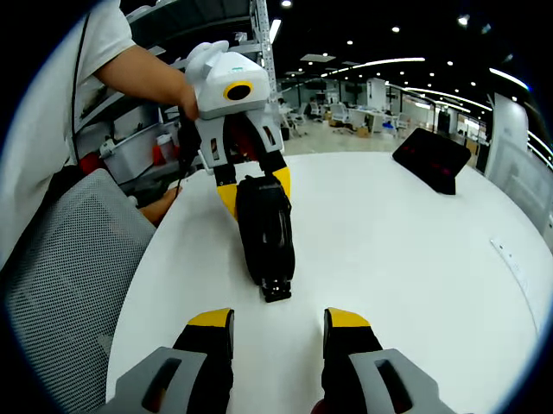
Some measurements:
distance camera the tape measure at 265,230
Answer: 0.15 m
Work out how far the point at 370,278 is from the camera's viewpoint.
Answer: 0.16 m
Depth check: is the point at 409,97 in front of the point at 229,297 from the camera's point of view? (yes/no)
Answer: no
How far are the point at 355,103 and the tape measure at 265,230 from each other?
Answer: 6.04 m
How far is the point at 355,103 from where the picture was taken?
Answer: 4.41 m
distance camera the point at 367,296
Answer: 0.15 m
